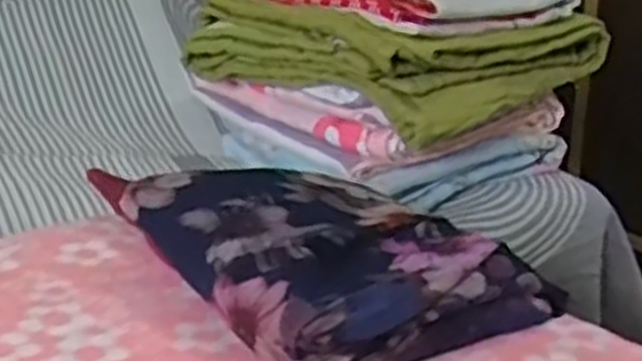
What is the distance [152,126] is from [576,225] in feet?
2.173

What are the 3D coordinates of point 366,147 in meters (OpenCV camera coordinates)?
(0.056, -0.040, 1.115)

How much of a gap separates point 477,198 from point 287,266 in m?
0.674

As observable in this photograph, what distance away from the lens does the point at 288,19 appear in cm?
120.2

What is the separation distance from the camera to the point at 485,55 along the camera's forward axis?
1123 mm

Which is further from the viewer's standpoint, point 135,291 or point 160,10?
point 160,10

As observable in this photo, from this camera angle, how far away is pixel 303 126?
1.243 m

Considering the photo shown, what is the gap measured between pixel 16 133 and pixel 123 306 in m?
0.781

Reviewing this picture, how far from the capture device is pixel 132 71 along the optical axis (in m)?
1.504

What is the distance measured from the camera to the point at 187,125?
4.805 feet

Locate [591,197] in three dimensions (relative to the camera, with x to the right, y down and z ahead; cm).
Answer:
(37.9, 2.3, 126.9)

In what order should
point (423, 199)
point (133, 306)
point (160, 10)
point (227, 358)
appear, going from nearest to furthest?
point (227, 358) → point (133, 306) → point (423, 199) → point (160, 10)

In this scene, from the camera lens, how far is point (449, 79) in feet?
3.614

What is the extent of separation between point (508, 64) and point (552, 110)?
0.129 m

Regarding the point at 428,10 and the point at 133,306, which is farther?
the point at 428,10

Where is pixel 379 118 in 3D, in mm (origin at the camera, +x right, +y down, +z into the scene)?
(71, -75, 1097)

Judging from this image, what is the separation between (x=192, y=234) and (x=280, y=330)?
0.400 ft

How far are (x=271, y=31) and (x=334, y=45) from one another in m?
0.153

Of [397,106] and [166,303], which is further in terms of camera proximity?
[397,106]

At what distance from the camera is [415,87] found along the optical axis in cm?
107.5

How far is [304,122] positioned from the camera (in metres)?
1.242

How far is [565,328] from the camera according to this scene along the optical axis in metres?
0.578

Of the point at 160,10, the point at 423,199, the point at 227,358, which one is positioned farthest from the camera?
the point at 160,10
